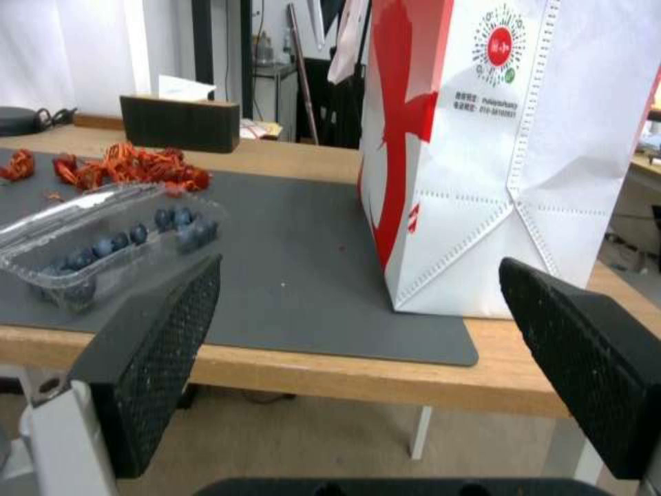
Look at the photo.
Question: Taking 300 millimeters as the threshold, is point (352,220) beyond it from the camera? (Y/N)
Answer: Y

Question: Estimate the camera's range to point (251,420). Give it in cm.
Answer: About 118.4 centimeters

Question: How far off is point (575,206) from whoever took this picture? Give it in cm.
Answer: About 31.3 centimeters

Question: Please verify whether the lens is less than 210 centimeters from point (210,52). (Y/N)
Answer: Y

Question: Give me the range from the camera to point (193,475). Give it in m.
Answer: About 1.023 meters

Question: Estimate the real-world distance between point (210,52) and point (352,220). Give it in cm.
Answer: About 70.2 centimeters

